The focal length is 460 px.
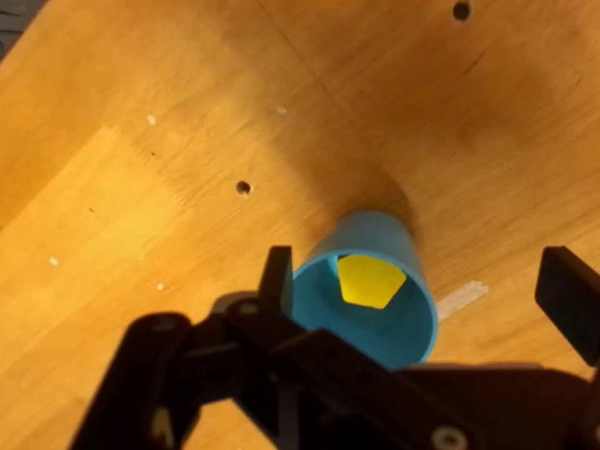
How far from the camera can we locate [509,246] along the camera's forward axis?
10.35 inches

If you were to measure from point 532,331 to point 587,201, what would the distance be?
0.09m

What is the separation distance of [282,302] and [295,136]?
6.25 inches

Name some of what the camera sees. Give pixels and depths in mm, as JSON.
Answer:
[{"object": "thin pale strip", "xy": [462, 298], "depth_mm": 282}, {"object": "yellow block", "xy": [370, 282], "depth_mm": 265}]

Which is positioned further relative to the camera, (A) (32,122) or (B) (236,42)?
(A) (32,122)

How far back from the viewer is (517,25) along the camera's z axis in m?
0.22

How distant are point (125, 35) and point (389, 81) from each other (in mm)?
154

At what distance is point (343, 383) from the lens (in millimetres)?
81

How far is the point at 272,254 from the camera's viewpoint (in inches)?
5.81

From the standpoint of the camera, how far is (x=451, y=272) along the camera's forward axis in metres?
0.28

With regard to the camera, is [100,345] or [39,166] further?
[100,345]

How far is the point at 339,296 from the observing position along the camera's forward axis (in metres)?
0.28

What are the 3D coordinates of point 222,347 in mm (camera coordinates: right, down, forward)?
(-18, 29, 111)

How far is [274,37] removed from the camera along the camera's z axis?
252 mm

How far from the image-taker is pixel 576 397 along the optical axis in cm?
8.1

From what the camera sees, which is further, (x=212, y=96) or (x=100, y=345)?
(x=100, y=345)

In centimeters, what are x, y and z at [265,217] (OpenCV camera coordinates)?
(-2.1, -0.5, 29.2)
